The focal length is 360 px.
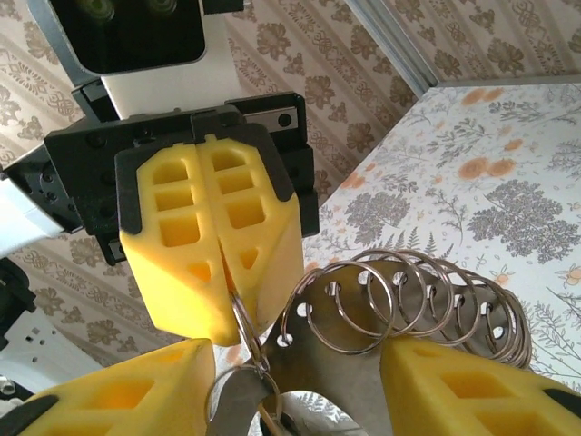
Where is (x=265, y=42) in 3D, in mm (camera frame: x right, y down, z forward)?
(-54, -340, 685)

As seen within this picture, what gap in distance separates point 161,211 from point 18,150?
717mm

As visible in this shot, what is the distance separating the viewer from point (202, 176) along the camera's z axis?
0.11 m

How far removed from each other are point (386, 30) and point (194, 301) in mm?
771

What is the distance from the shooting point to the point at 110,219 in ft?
0.48

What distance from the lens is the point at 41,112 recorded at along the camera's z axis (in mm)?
629

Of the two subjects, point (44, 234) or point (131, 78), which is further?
point (44, 234)

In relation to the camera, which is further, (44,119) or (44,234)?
(44,119)

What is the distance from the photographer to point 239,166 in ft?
0.37

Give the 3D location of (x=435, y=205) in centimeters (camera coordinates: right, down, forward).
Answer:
(20.0, -1.7, 49.7)

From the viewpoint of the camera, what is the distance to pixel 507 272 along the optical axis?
35.6 cm

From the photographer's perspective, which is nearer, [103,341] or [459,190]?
[459,190]

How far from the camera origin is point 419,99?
2.402 feet

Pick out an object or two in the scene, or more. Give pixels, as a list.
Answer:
- flat silver plate [313, 371]
- keyring [243, 320]

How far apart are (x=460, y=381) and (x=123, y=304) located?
834 mm

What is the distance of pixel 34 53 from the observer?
1.966 ft

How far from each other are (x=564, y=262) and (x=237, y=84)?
338 mm

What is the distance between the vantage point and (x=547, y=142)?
0.42 metres
